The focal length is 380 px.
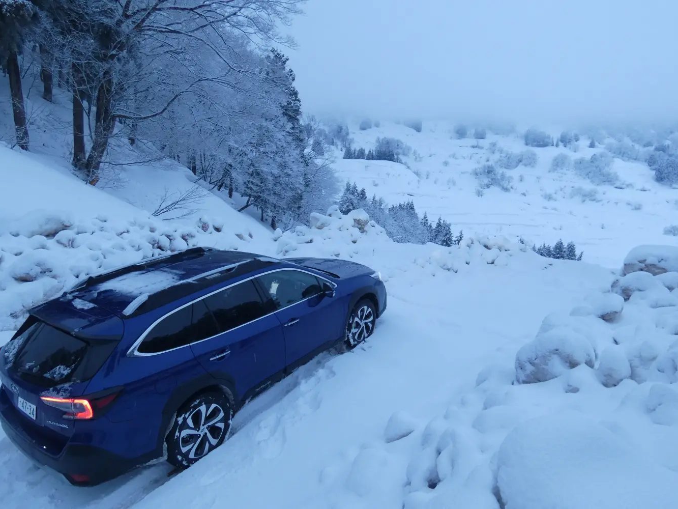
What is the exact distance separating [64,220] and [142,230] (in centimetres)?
132

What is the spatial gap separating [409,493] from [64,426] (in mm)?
2260

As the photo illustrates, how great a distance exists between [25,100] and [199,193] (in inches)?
287

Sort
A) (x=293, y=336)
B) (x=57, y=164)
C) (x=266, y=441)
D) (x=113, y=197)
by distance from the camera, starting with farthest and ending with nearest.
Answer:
(x=57, y=164), (x=113, y=197), (x=293, y=336), (x=266, y=441)

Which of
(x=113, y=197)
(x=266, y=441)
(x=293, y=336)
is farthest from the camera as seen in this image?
(x=113, y=197)

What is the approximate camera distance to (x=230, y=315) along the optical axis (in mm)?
3409

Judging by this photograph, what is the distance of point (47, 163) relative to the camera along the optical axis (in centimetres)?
1088

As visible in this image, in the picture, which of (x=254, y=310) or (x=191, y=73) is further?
(x=191, y=73)

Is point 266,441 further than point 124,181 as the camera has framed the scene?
No

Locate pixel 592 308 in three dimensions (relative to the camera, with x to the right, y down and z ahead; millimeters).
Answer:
(3120, 660, 4577)

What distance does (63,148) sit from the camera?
13213 millimetres

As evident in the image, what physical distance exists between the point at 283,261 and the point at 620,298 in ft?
13.3

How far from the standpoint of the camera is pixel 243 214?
1853cm

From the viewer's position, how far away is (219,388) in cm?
326

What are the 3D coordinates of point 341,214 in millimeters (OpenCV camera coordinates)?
(60, -1226, 11407)

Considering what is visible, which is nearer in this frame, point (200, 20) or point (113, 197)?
point (113, 197)

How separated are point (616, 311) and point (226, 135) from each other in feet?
51.1

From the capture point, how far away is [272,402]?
3.88m

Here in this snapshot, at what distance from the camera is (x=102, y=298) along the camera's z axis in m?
3.08

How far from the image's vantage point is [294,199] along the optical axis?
24616 mm

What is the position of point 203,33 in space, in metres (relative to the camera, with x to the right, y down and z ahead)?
(-4.15, -6.77, 11.66)

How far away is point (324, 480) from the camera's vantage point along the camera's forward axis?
2.71 metres

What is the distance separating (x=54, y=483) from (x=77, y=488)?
179 millimetres
